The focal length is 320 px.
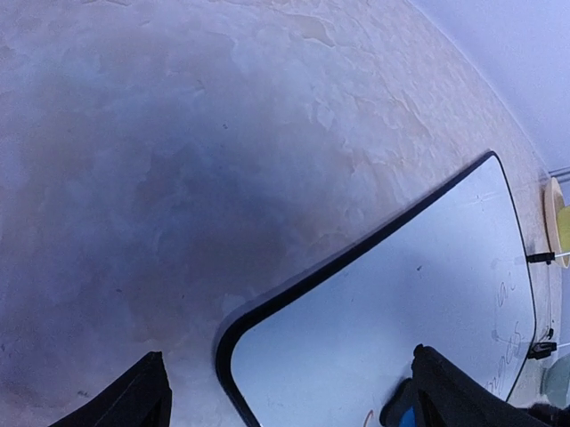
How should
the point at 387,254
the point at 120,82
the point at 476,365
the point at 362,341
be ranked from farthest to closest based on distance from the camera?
the point at 476,365 → the point at 387,254 → the point at 362,341 → the point at 120,82

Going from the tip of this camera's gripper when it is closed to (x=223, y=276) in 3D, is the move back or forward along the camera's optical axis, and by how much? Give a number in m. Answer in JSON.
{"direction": "forward", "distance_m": 0.048}

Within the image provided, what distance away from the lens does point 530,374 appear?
1.154ft

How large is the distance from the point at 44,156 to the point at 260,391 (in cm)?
14.9

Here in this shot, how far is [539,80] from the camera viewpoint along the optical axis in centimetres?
40.7

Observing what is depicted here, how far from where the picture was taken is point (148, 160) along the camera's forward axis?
133mm

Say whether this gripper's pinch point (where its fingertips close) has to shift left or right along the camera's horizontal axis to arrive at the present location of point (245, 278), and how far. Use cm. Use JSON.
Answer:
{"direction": "left", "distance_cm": 2.1}

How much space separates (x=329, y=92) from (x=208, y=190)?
0.112 metres

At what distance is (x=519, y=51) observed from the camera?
0.370m

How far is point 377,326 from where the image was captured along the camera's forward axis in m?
0.186

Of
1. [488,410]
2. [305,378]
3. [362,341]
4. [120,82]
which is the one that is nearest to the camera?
[488,410]

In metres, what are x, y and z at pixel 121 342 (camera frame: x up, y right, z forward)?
(-0.054, -0.069, 0.112)

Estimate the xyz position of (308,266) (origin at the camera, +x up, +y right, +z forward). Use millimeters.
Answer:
(-28, 12, 168)

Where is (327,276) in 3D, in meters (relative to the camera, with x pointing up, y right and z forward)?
(-0.035, 0.023, 0.173)

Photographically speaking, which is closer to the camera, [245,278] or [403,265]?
[245,278]

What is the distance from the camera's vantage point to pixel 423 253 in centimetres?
22.4

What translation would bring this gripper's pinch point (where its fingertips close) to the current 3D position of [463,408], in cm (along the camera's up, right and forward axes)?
(0.2, 4.3, -3.5)

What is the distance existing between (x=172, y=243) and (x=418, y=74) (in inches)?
11.20

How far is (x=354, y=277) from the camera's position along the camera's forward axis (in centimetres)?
18.2

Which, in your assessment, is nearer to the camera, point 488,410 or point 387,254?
point 488,410

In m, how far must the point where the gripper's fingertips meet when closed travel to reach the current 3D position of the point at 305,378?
0.070

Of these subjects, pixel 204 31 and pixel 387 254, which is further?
pixel 387 254

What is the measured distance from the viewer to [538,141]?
1.838ft

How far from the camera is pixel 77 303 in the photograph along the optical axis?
106 mm

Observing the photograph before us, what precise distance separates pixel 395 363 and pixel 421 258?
8.0cm

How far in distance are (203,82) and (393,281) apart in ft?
0.558
